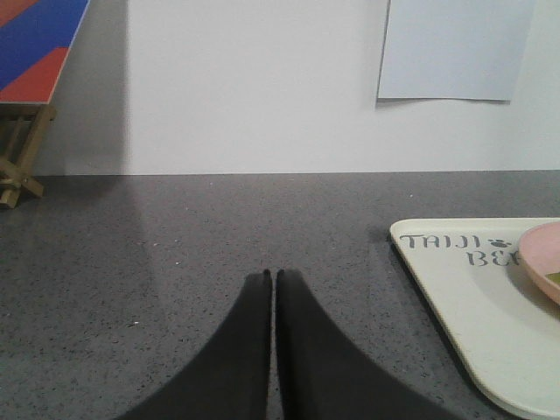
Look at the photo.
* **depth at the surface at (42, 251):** 0.438 m
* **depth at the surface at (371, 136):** 0.687 m
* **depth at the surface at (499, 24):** 0.626 m
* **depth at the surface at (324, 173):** 0.702 m
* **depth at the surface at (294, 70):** 0.655 m
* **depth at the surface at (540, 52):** 0.646 m
